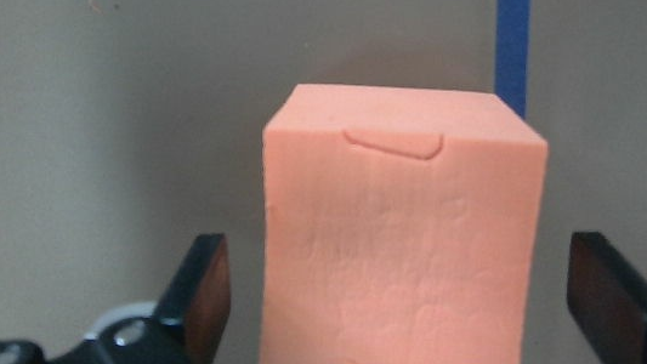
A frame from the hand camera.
**Tell me the gap between the fingertips and the orange block. [centimetres] Round it. Don't use digits.**
four centimetres

